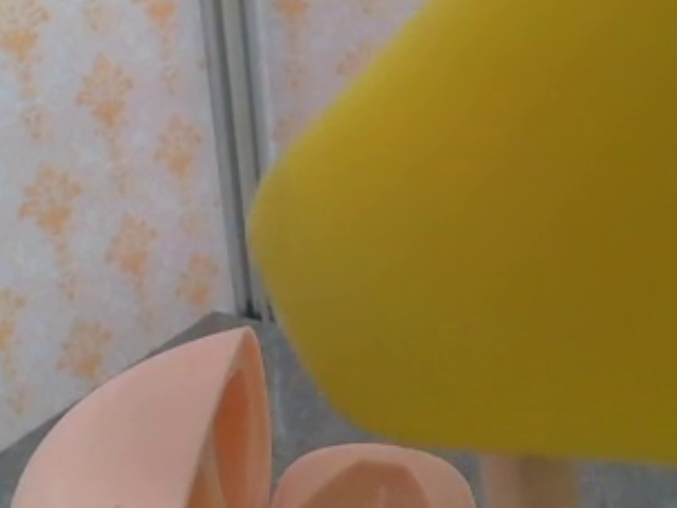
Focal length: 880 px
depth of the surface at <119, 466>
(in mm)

about 60 mm

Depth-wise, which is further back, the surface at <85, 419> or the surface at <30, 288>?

the surface at <30, 288>

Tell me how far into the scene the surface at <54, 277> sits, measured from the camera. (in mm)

about 659 mm

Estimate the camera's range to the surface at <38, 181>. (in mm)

about 636 mm

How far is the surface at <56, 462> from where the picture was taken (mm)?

about 62 mm

